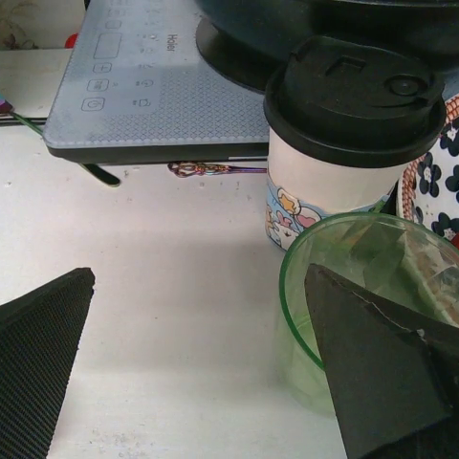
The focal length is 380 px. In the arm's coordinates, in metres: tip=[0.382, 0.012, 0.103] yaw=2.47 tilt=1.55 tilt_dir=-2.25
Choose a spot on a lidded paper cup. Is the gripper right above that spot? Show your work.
Lidded paper cup: at (349, 135)
Where the gripper would land: (197, 361)
Offset right in the image ≈ 0.074 m
Offset up in the image ≈ 0.059 m
Image right, in the arm's axes = (cos(yaw), sin(yaw)) = (cos(2.47), sin(2.47)) = (-0.783, 0.622)
Image up, in the arm's axes = (-sin(yaw), cos(yaw)) = (-0.622, -0.783)
Move = offset right × image right + offset up × image up = 0.074 × (-0.783, 0.622) + 0.059 × (-0.622, -0.783) = (-0.095, 0.000) m
New position = tip + move = (0.382, 0.012) + (-0.095, 0.000) = (0.287, 0.012) m
Distance to move = √((-0.095)² + 0.000²) = 0.095 m
Lined up (within 0.02 m)? 0.095 ≥ 0.02, so no
